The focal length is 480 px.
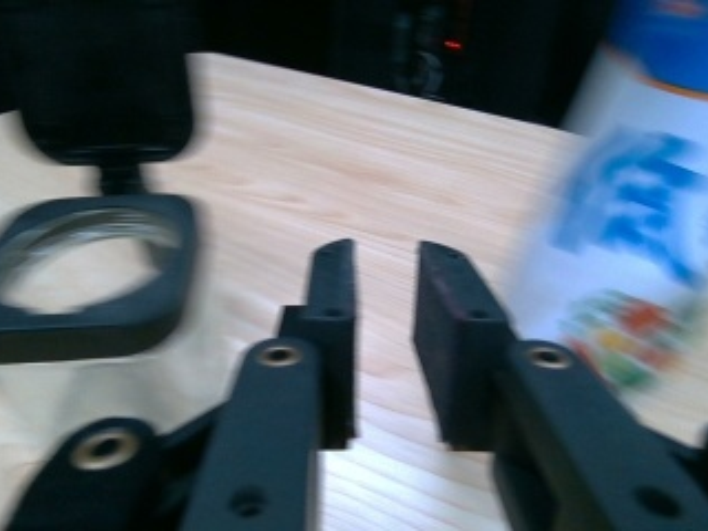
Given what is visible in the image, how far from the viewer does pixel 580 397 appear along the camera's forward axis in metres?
0.06

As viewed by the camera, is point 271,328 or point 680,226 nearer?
point 680,226

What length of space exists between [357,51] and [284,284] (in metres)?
1.36

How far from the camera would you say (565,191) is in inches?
6.18

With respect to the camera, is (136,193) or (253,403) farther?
(136,193)

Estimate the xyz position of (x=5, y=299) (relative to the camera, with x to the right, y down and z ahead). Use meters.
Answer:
(-0.106, 0.010, 0.143)

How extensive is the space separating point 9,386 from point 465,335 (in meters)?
0.23

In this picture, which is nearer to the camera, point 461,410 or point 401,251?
point 461,410

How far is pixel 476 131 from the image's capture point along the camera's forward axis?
1.460 feet

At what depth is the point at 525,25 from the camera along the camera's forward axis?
1.43 meters

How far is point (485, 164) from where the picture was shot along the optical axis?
0.39 metres

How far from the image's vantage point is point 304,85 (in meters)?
0.54

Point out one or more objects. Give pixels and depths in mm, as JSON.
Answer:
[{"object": "jar collar", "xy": [78, 275], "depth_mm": 276}, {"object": "packet", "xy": [662, 209], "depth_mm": 137}]

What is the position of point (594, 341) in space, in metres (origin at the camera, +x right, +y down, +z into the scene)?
(0.076, 0.024, 0.154)

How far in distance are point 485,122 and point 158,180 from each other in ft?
0.98

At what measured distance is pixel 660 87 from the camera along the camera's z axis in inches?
5.27

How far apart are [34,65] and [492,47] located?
167.3 centimetres

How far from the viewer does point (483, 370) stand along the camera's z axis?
76 millimetres
